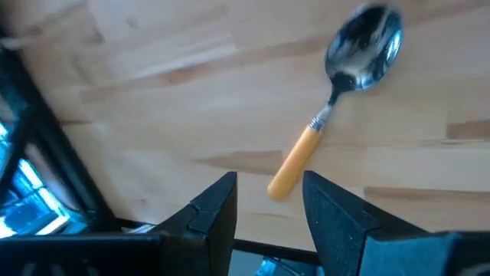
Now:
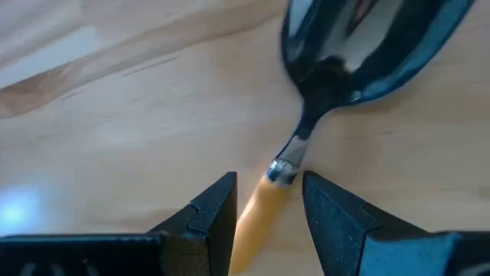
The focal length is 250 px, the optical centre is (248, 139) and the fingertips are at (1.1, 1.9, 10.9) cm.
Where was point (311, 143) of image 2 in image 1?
[334, 110]
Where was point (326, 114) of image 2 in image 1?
[342, 94]
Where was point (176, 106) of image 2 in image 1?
[264, 87]
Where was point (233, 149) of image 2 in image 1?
[290, 112]
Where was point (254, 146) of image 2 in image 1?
[303, 110]
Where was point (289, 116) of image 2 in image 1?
[324, 94]
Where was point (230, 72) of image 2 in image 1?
[299, 71]
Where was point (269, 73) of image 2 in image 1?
[318, 72]
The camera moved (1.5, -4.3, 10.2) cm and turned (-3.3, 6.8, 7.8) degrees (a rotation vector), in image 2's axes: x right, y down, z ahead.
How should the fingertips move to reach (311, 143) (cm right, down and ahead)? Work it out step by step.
Same point in image 1: (334, 110)
Lens distortion: small
Without the rotation = (334, 110) rotated by (3.3, -6.8, -7.8) degrees = (297, 87)
Parallax in y = 87 - 143 = -56 px
Pixels from centre = 87 - 139 = -52 px
Depth = (focal length * move down - pixels from centre * move ahead) / parallax = (250 * (-4.3) - (-52) * 10.2) / (-56) = (-1075 - (-530.4)) / (-56) = -544.6 / (-56) = 9.7 cm
Right of the camera = (x - centre x) * depth / focal length = (311 - 248) * 9.7 / 250 = 2.4 cm
Down from the camera = (y - centre y) * depth / focal length = (143 - 139) * 9.7 / 250 = 0.2 cm
Offset = (right, down, depth) - fingertips = (2.4, 0.2, 9.7) - (1.1, 1.9, 10.9) = (1.3, -1.7, -1.2) cm
Is that point where the fingertips would close? no
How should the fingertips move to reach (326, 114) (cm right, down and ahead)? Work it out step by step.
Same point in image 1: (342, 94)
Lens distortion: small
Without the rotation = (342, 94) rotated by (3.3, -6.8, -7.8) degrees = (303, 71)
Parallax in y = 71 - 114 = -43 px
Pixels from centre = 71 - 139 = -68 px
Depth = (focal length * move down - pixels from centre * move ahead) / parallax = (250 * (-4.3) - (-68) * 10.2) / (-43) = (-1075 - (-693.6)) / (-43) = -381.4 / (-43) = 8.9 cm
Right of the camera = (x - centre x) * depth / focal length = (326 - 248) * 8.9 / 250 = 2.8 cm
Down from the camera = (y - centre y) * depth / focal length = (114 - 139) * 8.9 / 250 = -0.9 cm
Offset = (right, down, depth) - fingertips = (2.8, -0.9, 8.9) - (1.1, 1.9, 10.9) = (1.7, -2.8, -2.0) cm
Is that point where the fingertips would close? no
